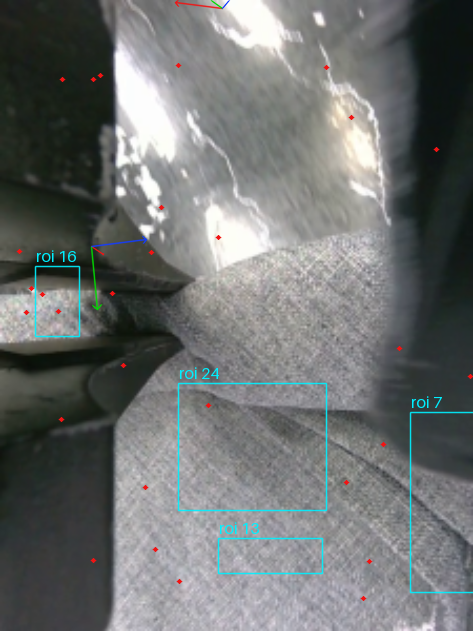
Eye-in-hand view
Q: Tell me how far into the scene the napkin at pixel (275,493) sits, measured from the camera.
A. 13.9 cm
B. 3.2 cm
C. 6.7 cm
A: A
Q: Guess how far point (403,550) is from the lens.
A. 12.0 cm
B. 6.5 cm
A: A
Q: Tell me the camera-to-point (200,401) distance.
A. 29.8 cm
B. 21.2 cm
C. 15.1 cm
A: C
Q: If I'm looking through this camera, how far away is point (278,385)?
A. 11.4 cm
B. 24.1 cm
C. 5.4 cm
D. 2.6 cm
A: A
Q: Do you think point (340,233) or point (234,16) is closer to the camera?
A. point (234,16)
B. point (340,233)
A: B
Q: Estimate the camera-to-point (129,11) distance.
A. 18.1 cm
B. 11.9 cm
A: A
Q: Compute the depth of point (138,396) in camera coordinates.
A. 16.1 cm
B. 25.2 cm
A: A
